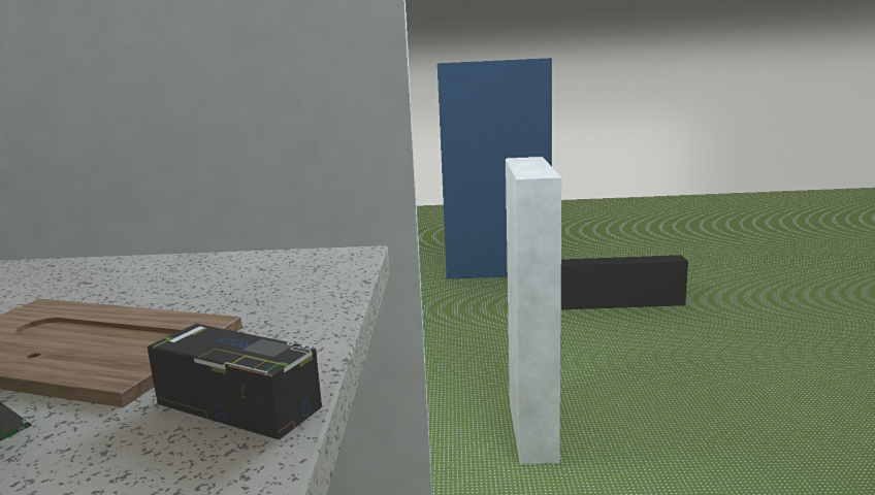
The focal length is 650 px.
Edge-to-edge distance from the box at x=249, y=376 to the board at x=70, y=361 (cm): 1.7 centimeters
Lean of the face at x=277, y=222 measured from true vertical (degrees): 0 degrees
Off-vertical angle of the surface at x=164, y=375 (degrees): 0 degrees
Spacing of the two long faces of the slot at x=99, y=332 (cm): 3.1 centimeters
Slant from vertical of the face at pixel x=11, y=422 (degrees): 0 degrees
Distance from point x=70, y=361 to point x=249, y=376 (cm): 14.9 centimeters
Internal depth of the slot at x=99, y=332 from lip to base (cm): 0.3 centimeters
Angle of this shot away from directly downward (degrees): 74 degrees
